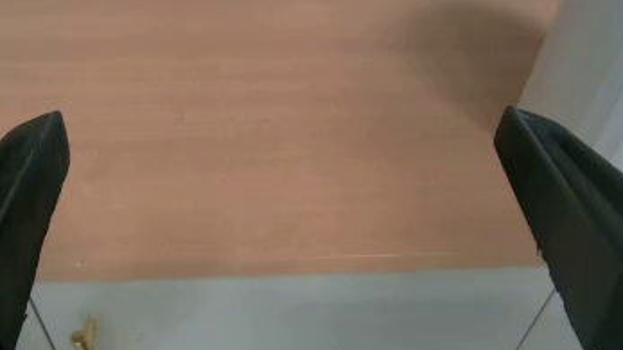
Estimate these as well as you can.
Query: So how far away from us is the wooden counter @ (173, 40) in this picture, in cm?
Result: 56.0 cm.
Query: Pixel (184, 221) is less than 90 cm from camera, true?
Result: Yes.
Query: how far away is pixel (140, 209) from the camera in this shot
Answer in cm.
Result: 40.9 cm.
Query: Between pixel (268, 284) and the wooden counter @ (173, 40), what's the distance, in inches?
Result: 11.1 in.
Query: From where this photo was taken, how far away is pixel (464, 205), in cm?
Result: 43.6 cm.
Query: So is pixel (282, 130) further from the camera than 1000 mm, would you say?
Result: No.
